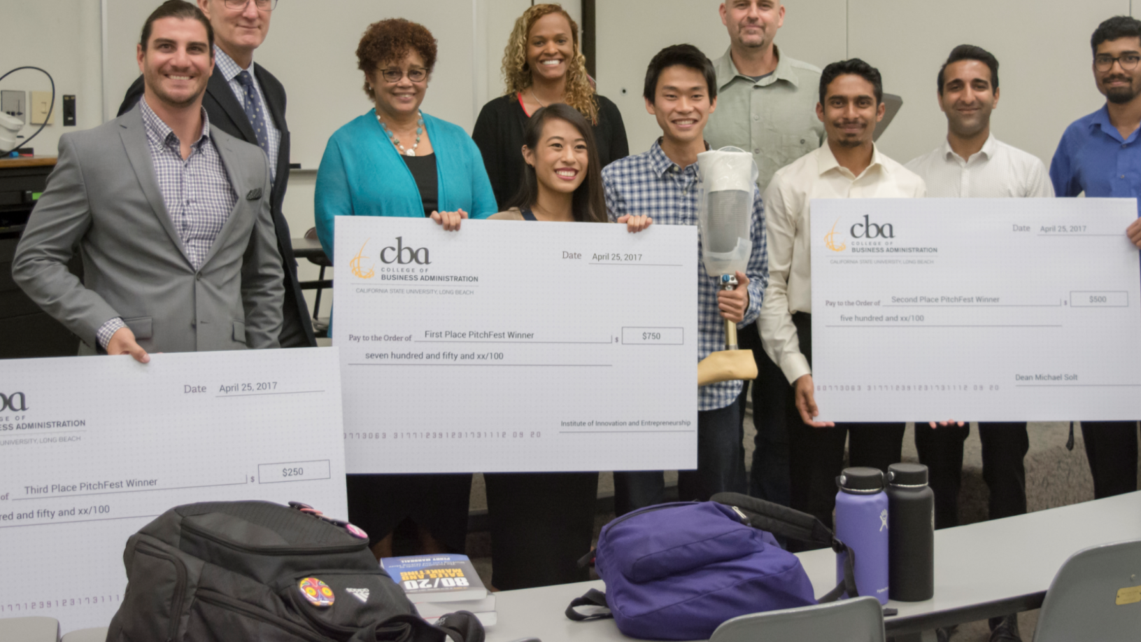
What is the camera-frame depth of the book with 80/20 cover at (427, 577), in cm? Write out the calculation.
Edge pixels: (380, 561), (487, 594)
Physical size across the line of sight ~ 19.5 cm
Size in pixels = sqrt((487 - 380)**2 + (594 - 561)**2) = 112 px
Focal length ~ 990 px
Distance from the camera = focal length * physical size / size in pixels = 990 * 19.5 / 112 = 172.4 cm
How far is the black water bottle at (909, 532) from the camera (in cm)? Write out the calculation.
Edge pixels: (909, 463), (909, 601)
Physical size across the line of sight ~ 23.5 cm
Size in pixels = 601 - 463 = 138 px
Distance from the camera = focal length * physical size / size in pixels = 990 * 23.5 / 138 = 168.6 cm
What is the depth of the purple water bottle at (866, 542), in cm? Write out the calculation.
Edge pixels: (861, 466), (861, 596)
Physical size across the line of sight ~ 21.9 cm
Size in pixels = 596 - 466 = 130 px
Distance from the camera = focal length * physical size / size in pixels = 990 * 21.9 / 130 = 166.8 cm
